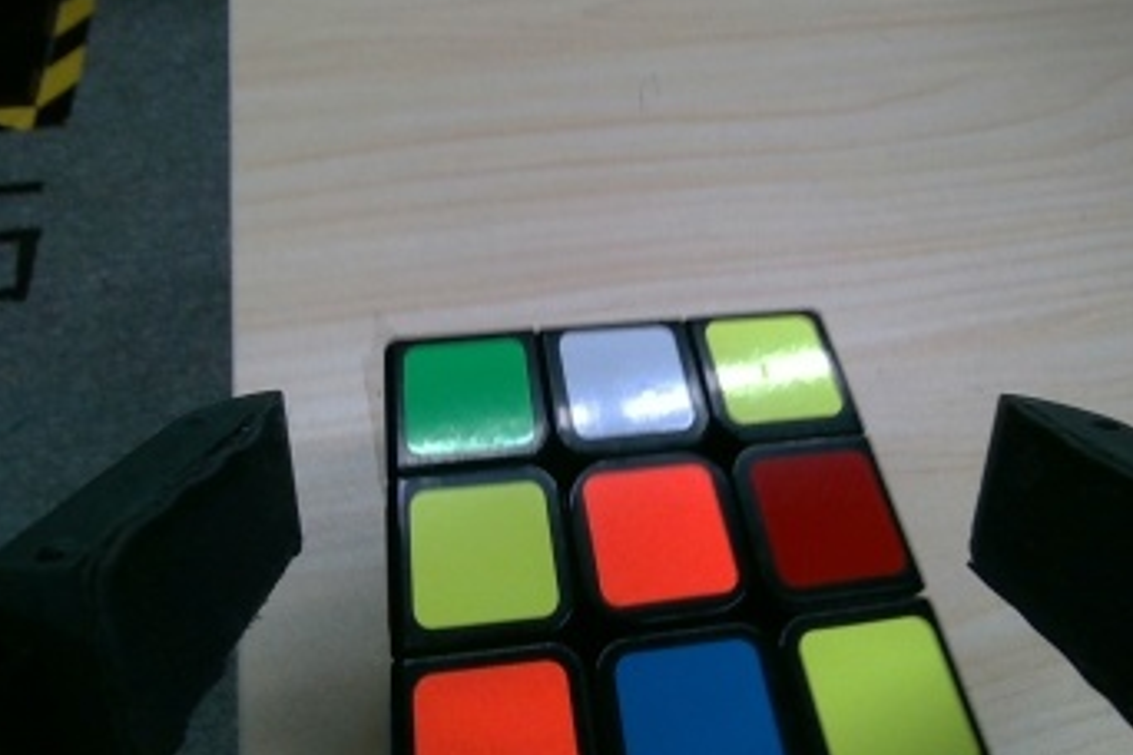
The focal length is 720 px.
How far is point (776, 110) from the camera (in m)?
0.203
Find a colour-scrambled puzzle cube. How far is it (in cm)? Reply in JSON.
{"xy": [647, 538], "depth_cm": 7.7}
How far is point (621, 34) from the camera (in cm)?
21.6
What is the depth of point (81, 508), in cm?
6.4
